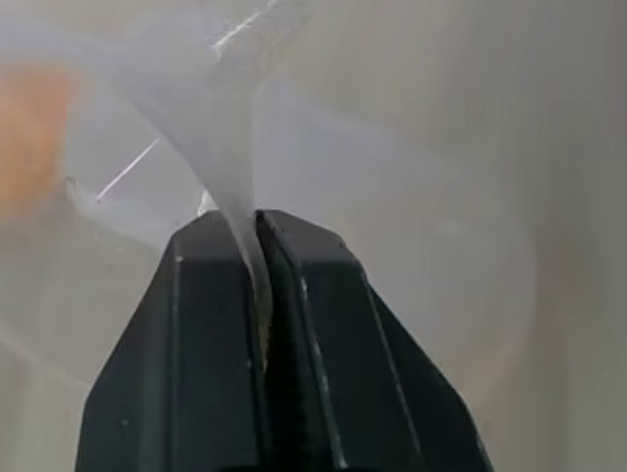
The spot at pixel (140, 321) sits 7.2 cm from the camera.
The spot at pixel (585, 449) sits 21.1 cm from the camera.
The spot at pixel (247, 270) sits 7.6 cm from the camera.
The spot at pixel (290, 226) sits 8.7 cm from the camera.
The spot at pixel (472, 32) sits 27.5 cm from the camera.
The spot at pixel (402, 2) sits 29.4 cm from the camera.
